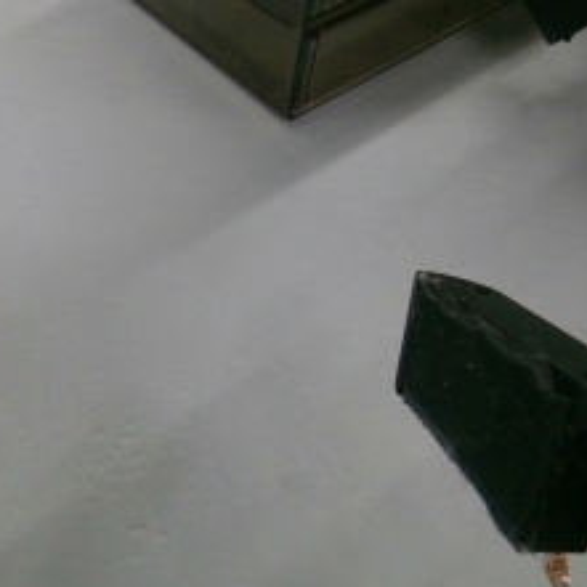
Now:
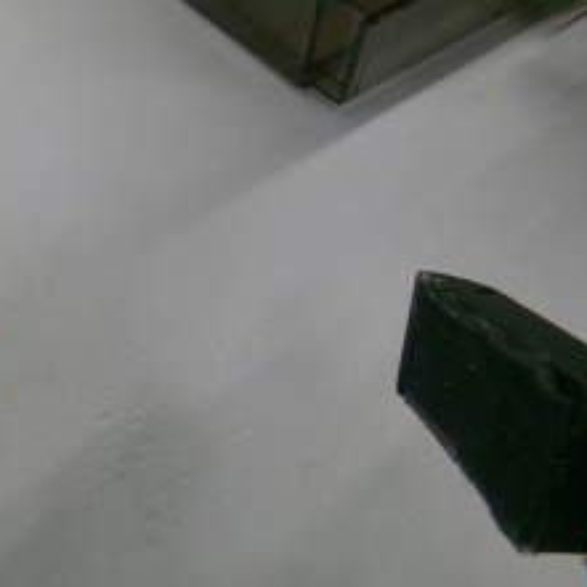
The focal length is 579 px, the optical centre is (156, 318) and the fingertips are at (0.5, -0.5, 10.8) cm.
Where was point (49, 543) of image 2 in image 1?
[43, 550]
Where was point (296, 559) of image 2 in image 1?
[276, 567]
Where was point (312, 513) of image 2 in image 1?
[291, 525]
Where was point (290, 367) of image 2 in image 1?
[273, 385]
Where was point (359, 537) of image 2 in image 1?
[337, 548]
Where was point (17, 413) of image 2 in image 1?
[15, 427]
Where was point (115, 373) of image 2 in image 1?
[107, 390]
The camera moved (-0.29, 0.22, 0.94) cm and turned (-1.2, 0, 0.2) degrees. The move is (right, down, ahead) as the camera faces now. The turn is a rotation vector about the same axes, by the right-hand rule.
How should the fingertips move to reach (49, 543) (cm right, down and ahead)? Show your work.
Same point in image 1: (43, 550)
Lens distortion: small
Without the rotation = (43, 550) rotated by (1.2, 0, -0.2) degrees = (45, 536)
Disparity in y = 536 - 543 = -7 px, too small to triangulate
Depth by eye ≈ 13.1 cm
Right of the camera = (x - centre x) × depth / focal length = (49 - 156) × 13.1 / 579 = -2.4 cm
Down from the camera = (y - centre y) × depth / focal length = (543 - 318) × 13.1 / 579 = 5.1 cm
Offset = (right, down, depth) - fingertips = (-2.4, 5.1, 13.1) - (0.5, -0.5, 10.8) = (-2.9, 5.6, 2.3) cm
Between the fingers? no
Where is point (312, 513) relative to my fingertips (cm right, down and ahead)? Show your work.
Same point in image 1: (291, 525)
Lens distortion: small
Without the rotation = (291, 525) rotated by (1.2, 0, -0.2) degrees = (291, 511)
Disparity in x = 291 - 312 = -21 px
Pixels from centre = 291 - 156 = 135 px
Depth = (focal length × move right - pixels from centre × move ahead) / disparity = (579 × (-0.29) - 135 × 0.94) / (-21) = (-167.91 - 126.9) / (-21) = -294.81 / (-21) = 14.0 cm
Right of the camera = (x - centre x) × depth / focal length = (312 - 156) × 14.0 / 579 = 3.8 cm
Down from the camera = (y - centre y) × depth / focal length = (513 - 318) × 14.0 / 579 = 4.7 cm
Offset = (right, down, depth) - fingertips = (3.8, 4.7, 14.0) - (0.5, -0.5, 10.8) = (3.3, 5.2, 3.2) cm
Between the fingers? no
